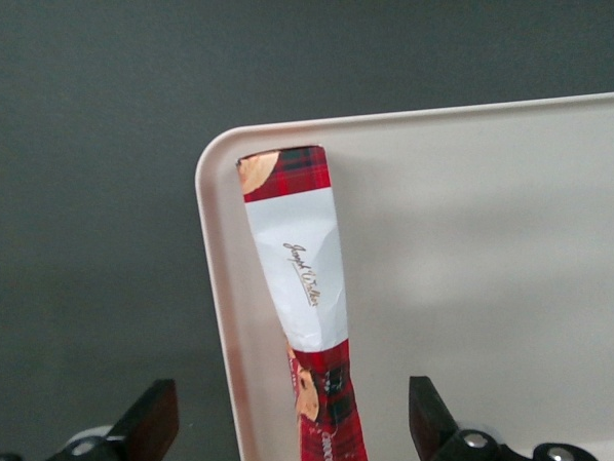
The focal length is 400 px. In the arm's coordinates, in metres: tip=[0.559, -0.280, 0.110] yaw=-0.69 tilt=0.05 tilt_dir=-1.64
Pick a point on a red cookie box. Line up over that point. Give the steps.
Red cookie box: pixel (308, 340)
Going straight down, the gripper lands at: (291, 349)
Gap right in the picture ≈ 0.008 m
Gap up in the picture ≈ 0.006 m
Picture right, in the arm's axes = (cos(yaw), sin(yaw)) = (cos(-0.69), sin(-0.69)) = (0.771, -0.637)
Picture up, in the arm's axes = (-sin(yaw), cos(yaw)) = (0.637, 0.771)
Move = gap right × picture right + gap up × picture up = 0.008 × (0.771, -0.637) + 0.006 × (0.637, 0.771) = (0.010, 0.000) m
New position = tip + move = (0.559, -0.280) + (0.010, 0.000) = (0.569, -0.280) m
Distance to move = √(0.010² + 0.000²) = 0.010 m
Lined up already (within 0.02 m)? 0.010 < 0.02, so yes
